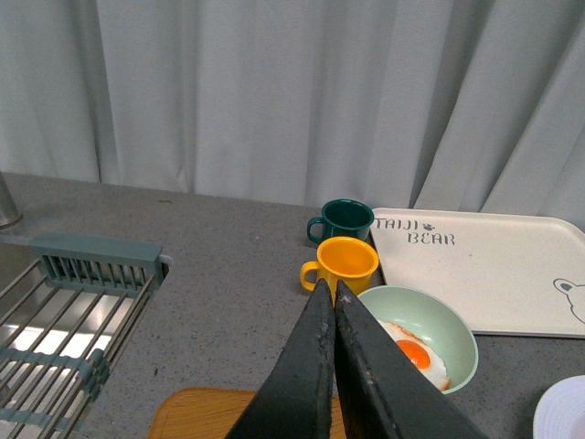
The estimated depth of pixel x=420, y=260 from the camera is 56.3 cm.
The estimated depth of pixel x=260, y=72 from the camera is 55.1 cm.
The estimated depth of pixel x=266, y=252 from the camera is 55.9 cm.
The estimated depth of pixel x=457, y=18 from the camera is 49.2 cm.
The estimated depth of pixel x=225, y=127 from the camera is 61.0 cm.
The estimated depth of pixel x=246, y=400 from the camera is 34.8 cm.
